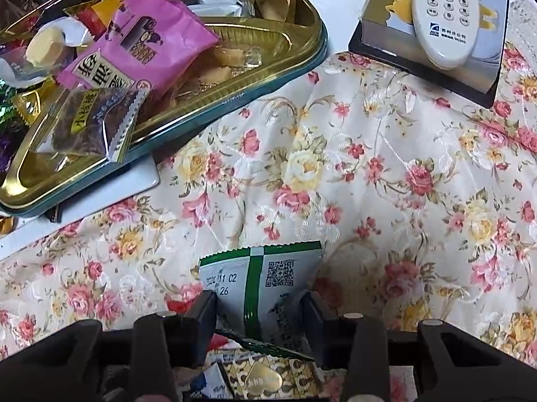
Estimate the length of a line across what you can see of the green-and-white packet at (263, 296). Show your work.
True size ≈ 3.8 cm
Edges: (259, 246), (268, 342)
Apparent size = √((268 - 259)² + (342 - 246)²) = 96 px
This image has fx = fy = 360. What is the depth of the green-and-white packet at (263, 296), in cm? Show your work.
Distance from the camera = focal length · true size / apparent size = 360 · 3.8 / 96 = 14.2 cm
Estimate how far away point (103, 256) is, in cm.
28.5
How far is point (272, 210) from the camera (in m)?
0.261
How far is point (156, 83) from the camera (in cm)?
23.9
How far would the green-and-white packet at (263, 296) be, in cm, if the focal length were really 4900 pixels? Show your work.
Distance from the camera = focal length · true size / apparent size = 4900 · 3.8 / 96 = 194.0 cm
